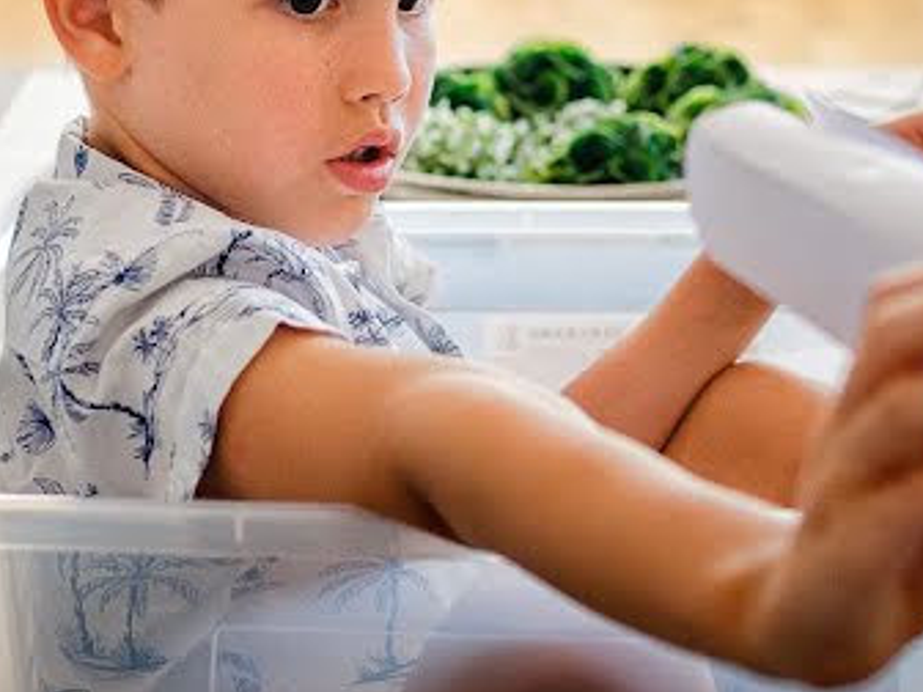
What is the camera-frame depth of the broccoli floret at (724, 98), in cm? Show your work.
Edges: (669, 120), (796, 98)
True size parallel to the image plane ≈ 8.6 cm
Apparent size = √((796 - 669)² + (120 - 98)²) = 129 px
Focal length ≈ 2620 px
Depth = focal length · true size / apparent size = 2620 · 8.6 / 129 = 174.7 cm
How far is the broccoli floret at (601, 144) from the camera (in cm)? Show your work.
Edges: (548, 151), (681, 147)
True size parallel to the image plane ≈ 8.5 cm
Apparent size = √((681 - 548)² + (151 - 147)²) = 133 px
Depth = focal length · true size / apparent size = 2620 · 8.5 / 133 = 167.4 cm
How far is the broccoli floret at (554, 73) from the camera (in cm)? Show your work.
Edges: (498, 91), (610, 69)
True size parallel to the image plane ≈ 8.0 cm
Apparent size = √((610 - 498)² + (91 - 69)²) = 114 px
Depth = focal length · true size / apparent size = 2620 · 8.0 / 114 = 183.9 cm
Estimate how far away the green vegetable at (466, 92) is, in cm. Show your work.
Edges: (430, 97), (502, 102)
True size parallel to the image plane ≈ 5.0 cm
Apparent size = √((502 - 430)² + (102 - 97)²) = 72 px
Depth = focal length · true size / apparent size = 2620 · 5.0 / 72 = 181.9 cm
